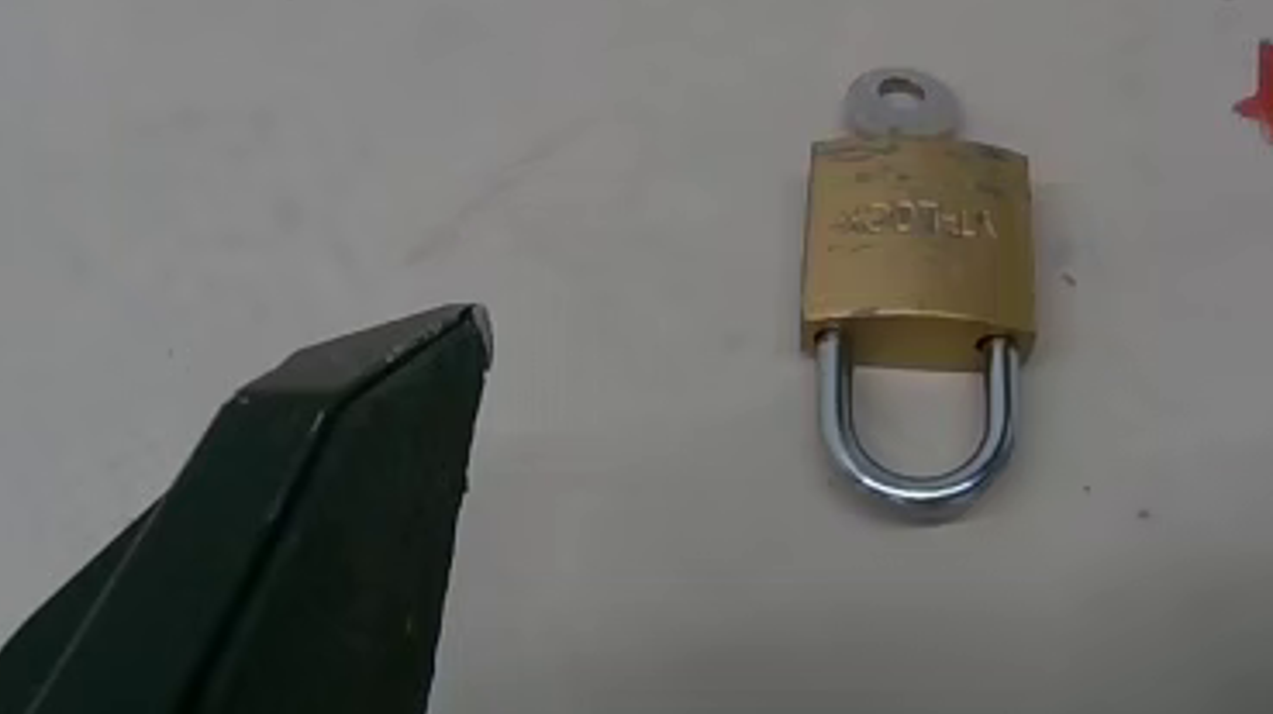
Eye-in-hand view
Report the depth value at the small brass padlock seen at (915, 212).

~0.136m

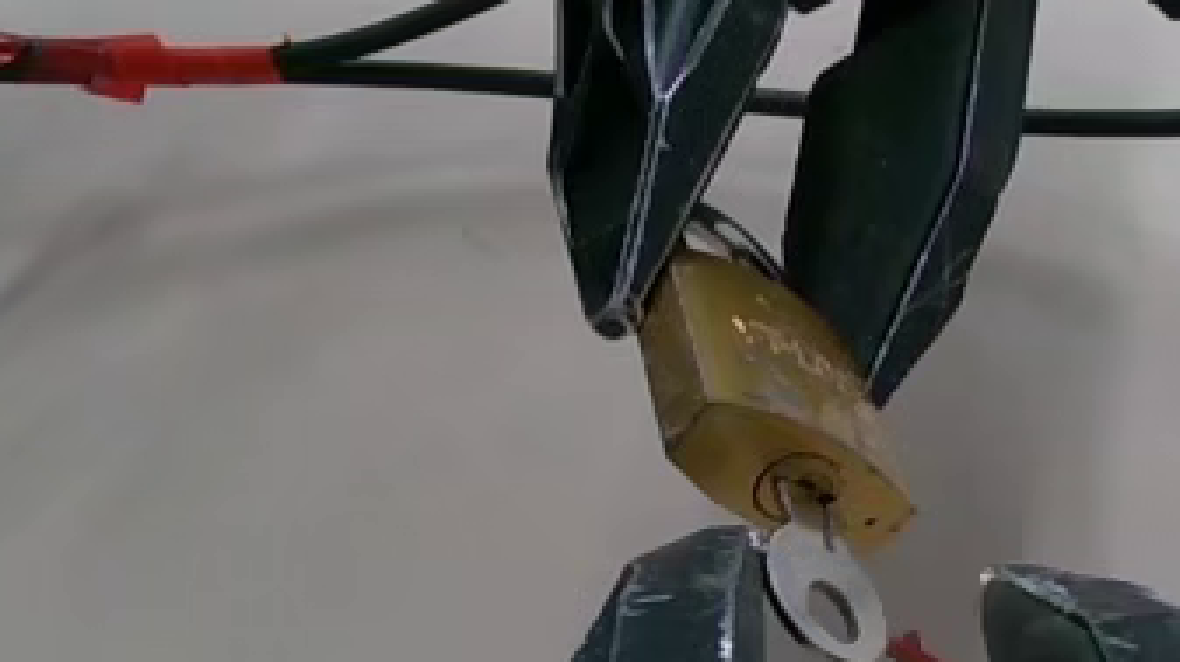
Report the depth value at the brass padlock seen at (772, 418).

~0.117m

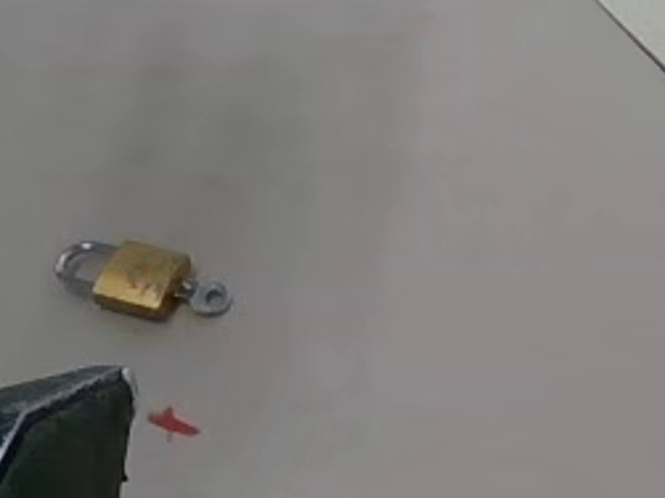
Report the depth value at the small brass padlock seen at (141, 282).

~0.312m

